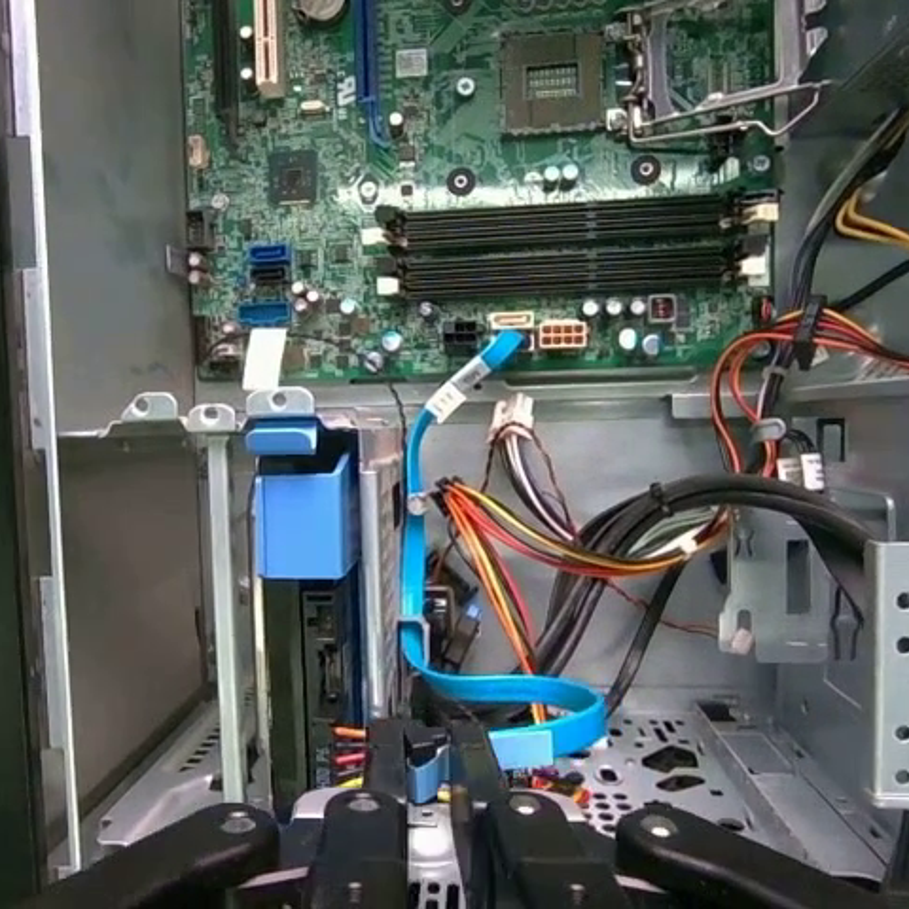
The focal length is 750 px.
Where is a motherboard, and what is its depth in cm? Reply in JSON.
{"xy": [425, 175], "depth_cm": 32.2}
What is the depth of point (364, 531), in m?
0.20
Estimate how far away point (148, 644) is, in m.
0.29
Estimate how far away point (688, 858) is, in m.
0.10
